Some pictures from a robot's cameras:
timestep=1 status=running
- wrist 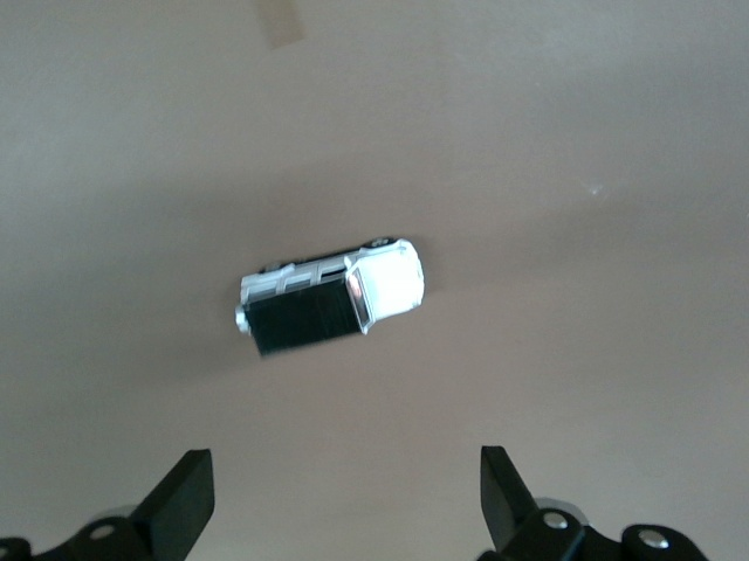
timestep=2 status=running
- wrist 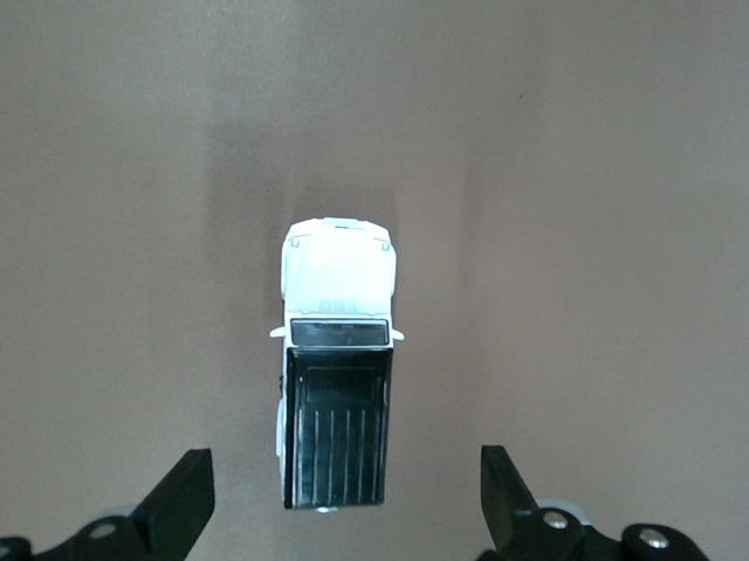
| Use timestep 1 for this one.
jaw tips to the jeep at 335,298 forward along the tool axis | 0.136 m |
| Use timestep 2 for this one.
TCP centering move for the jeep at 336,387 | 0.007 m left, then 0.019 m up |
